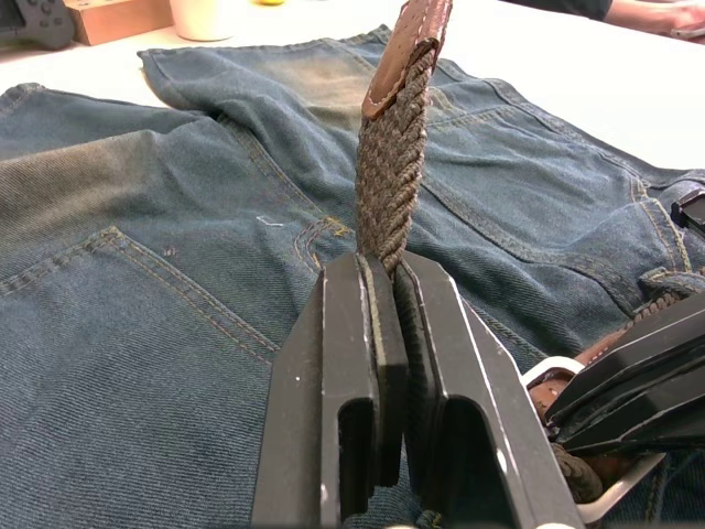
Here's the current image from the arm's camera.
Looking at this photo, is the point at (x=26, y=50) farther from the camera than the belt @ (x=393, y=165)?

Yep.

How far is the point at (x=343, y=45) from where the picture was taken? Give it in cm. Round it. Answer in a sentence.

The point at (x=343, y=45) lies at roughly 50 centimetres from the camera.

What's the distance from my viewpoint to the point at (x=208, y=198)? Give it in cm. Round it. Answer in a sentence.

The point at (x=208, y=198) is at a depth of 26 centimetres.

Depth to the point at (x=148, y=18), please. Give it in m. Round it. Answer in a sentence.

The point at (x=148, y=18) has a depth from the camera of 0.51 metres.

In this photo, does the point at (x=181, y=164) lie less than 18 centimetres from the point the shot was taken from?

Nope.

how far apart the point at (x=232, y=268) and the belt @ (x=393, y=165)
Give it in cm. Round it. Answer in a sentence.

The distance separating the point at (x=232, y=268) and the belt @ (x=393, y=165) is roughly 14 centimetres.

